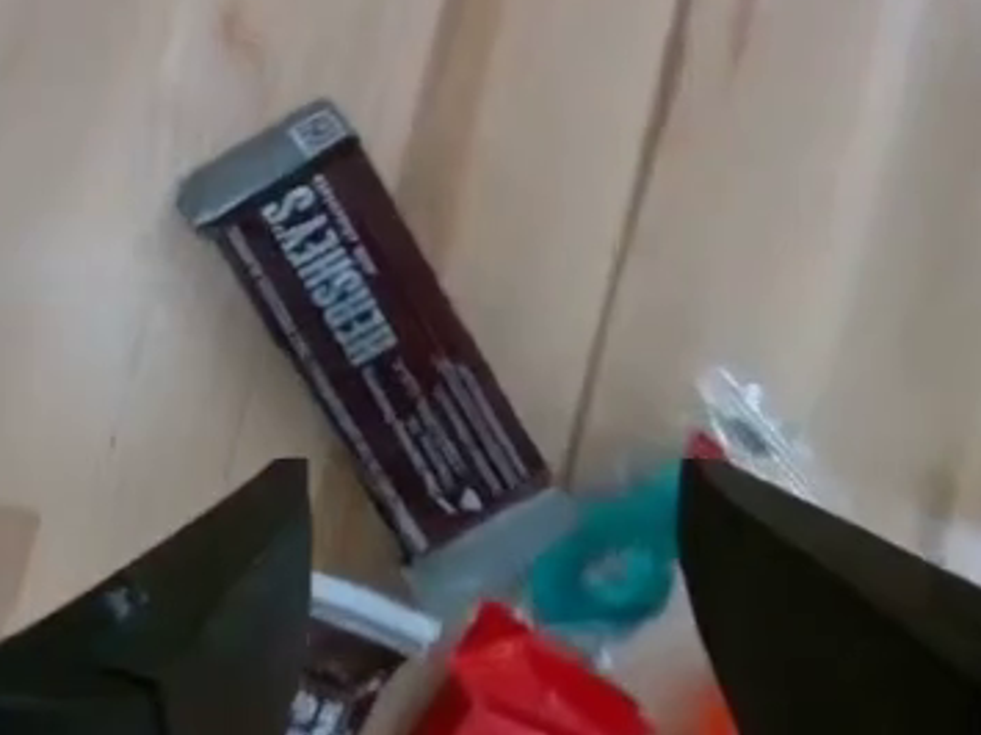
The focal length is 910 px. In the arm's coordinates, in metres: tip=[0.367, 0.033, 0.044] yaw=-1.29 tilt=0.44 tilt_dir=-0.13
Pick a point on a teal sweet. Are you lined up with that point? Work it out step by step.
Teal sweet: at (620, 551)
Going straight down, the gripper lands at: (447, 474)
Gap right in the picture ≈ 0.033 m
Gap up in the picture ≈ -0.015 m
Picture right, in the arm's axes = (cos(yaw), sin(yaw)) = (cos(-1.29), sin(-1.29)) = (0.277, -0.961)
Picture up, in the arm's axes = (-sin(yaw), cos(yaw)) = (0.961, 0.277)
Move = gap right * picture right + gap up * picture up = 0.033 * (0.277, -0.961) + (-0.015) * (0.961, 0.277) = (-0.005, -0.036) m
New position = tip + move = (0.367, 0.033) + (-0.005, -0.036) = (0.362, -0.003) m
Distance to move = sqrt((-0.005)^2 + (-0.036)^2) = 0.036 m
Lined up (within 0.02 m)? 0.036 >= 0.02, so no
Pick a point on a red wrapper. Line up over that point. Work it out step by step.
Red wrapper: at (496, 725)
Going straight down, the gripper lands at: (447, 474)
Gap right in the picture ≈ 0.008 m
Gap up in the picture ≈ -0.043 m
Picture right, in the arm's axes = (cos(yaw), sin(yaw)) = (cos(-1.29), sin(-1.29)) = (0.277, -0.961)
Picture up, in the arm's axes = (-sin(yaw), cos(yaw)) = (0.961, 0.277)
Move = gap right * picture right + gap up * picture up = 0.008 * (0.277, -0.961) + (-0.043) * (0.961, 0.277) = (-0.039, -0.020) m
New position = tip + move = (0.367, 0.033) + (-0.039, -0.020) = (0.328, 0.013) m
Distance to move = sqrt((-0.039)^2 + (-0.020)^2) = 0.044 m
Lined up already (within 0.02 m)? 0.044 >= 0.02, so no
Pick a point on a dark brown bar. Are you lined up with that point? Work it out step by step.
Dark brown bar: at (371, 366)
Going straight down, the gripper lands at: (447, 474)
Gap right in the picture ≈ -0.013 m
Gap up in the picture ≈ 0.018 m
Picture right, in the arm's axes = (cos(yaw), sin(yaw)) = (cos(-1.29), sin(-1.29)) = (0.277, -0.961)
Picture up, in the arm's axes = (-sin(yaw), cos(yaw)) = (0.961, 0.277)
Move = gap right * picture right + gap up * picture up = -0.013 * (0.277, -0.961) + 0.018 * (0.961, 0.277) = (0.014, 0.017) m
New position = tip + move = (0.367, 0.033) + (0.014, 0.017) = (0.381, 0.050) m
Distance to move = sqrt(0.014^2 + 0.017^2) = 0.022 m
Lined up (within 0.02 m)? 0.022 >= 0.02, so no
